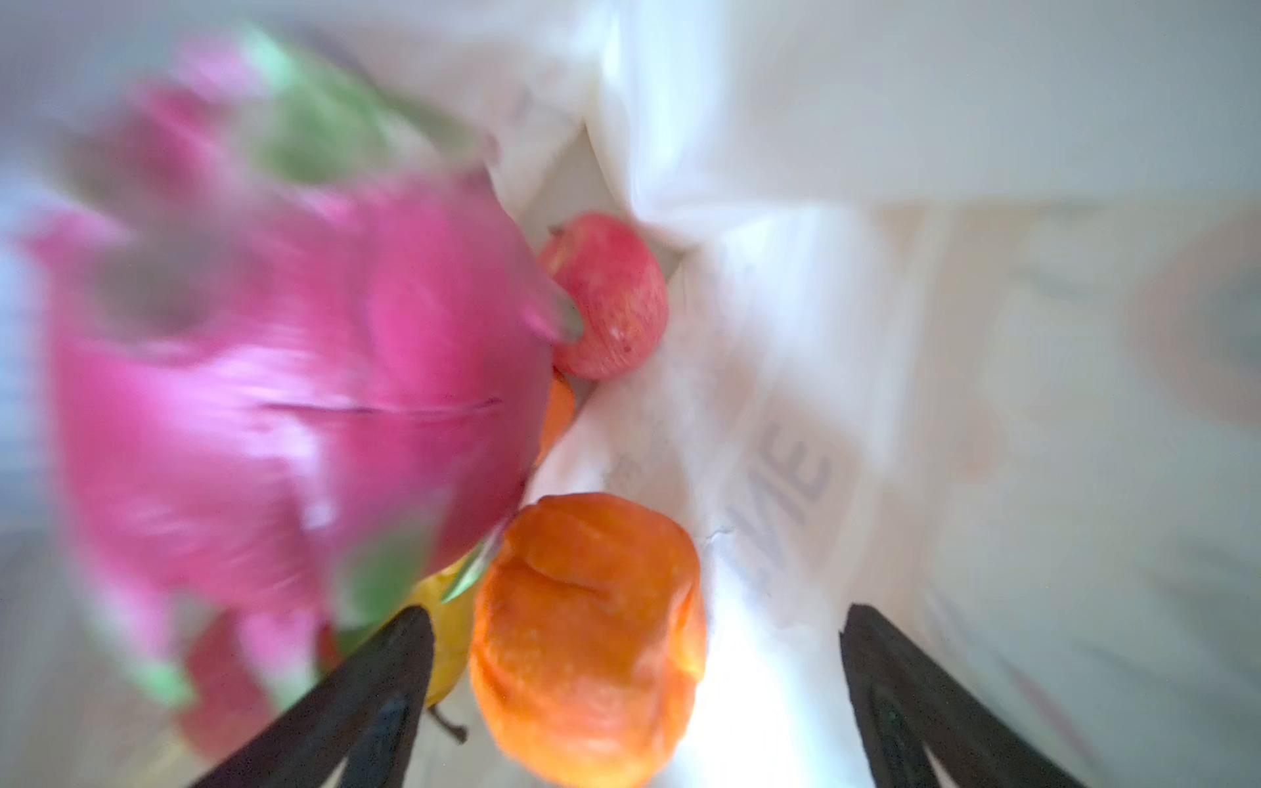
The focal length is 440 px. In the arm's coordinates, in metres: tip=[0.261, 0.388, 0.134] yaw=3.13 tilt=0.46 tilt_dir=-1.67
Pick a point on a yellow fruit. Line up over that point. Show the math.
Yellow fruit: at (447, 637)
Spot straight below the gripper: (629, 595)
Gap right in the image ≈ -0.056 m
Gap up in the image ≈ -0.025 m
Image right, in the arm's axes = (cos(yaw), sin(yaw)) = (cos(3.13), sin(3.13)) = (-1.000, 0.012)
Image up, in the arm's axes = (-sin(yaw), cos(yaw)) = (-0.012, -1.000)
Move = gap right × image right + gap up × image up = -0.056 × (-1.000, 0.012) + (-0.025) × (-0.012, -1.000) = (0.056, 0.024) m
Target = tip + move = (0.261, 0.388) + (0.056, 0.024) = (0.317, 0.412) m
Length of the move = √(0.056² + 0.024²) = 0.061 m
Already lined up (within 0.02 m)? 0.061 ≥ 0.02, so no
